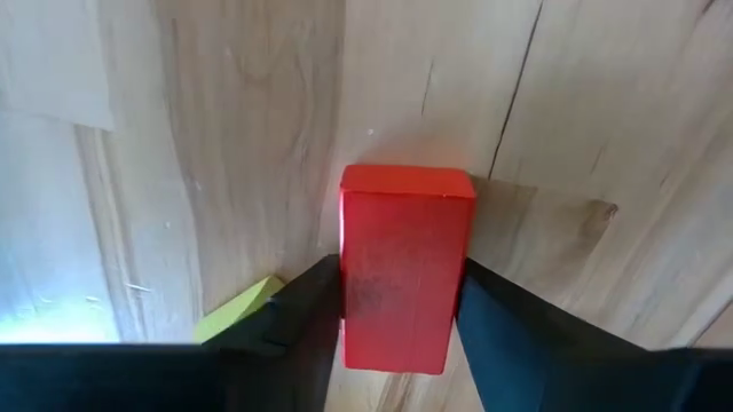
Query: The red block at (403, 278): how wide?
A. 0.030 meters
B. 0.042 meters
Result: A. 0.030 meters
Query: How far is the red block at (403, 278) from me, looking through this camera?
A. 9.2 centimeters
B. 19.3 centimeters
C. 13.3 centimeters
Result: A. 9.2 centimeters
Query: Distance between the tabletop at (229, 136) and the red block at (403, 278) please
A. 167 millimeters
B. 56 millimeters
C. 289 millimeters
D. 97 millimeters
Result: B. 56 millimeters
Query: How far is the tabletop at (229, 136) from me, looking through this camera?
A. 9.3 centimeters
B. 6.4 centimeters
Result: A. 9.3 centimeters
